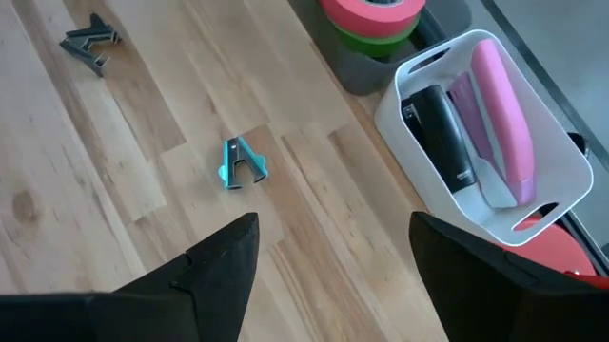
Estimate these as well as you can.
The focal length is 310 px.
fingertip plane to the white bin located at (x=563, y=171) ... 199 millimetres.
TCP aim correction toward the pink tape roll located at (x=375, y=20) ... Right by 53 millimetres / up by 89 millimetres.
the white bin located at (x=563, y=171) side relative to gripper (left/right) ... Right.
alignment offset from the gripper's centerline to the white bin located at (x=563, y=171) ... Right by 250 millimetres / down by 54 millimetres.
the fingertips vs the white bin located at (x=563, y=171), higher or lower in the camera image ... Lower.
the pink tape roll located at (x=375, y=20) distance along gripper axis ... 239 millimetres.
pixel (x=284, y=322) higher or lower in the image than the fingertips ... Lower.
